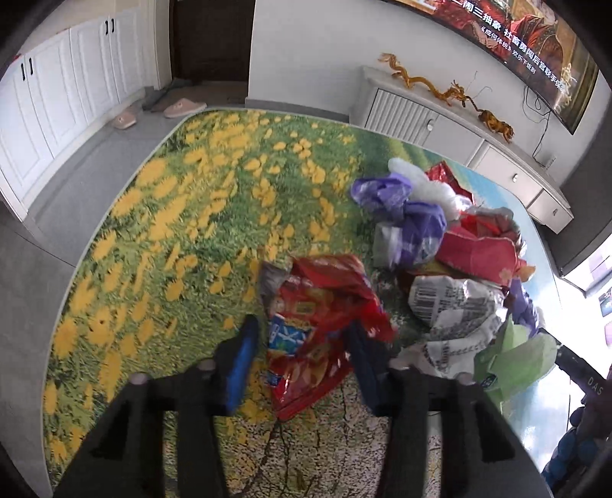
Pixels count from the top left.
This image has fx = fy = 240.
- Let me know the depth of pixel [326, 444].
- 10.0 centimeters from the camera.
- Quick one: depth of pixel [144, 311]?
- About 12.4 centimeters.
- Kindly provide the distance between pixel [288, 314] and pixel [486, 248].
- My estimate is 15.2 centimeters.
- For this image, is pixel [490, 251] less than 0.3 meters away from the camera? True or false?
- True.
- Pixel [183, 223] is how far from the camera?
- Maybe 16.3 centimeters.
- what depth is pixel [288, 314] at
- Close to 10.2 centimeters.
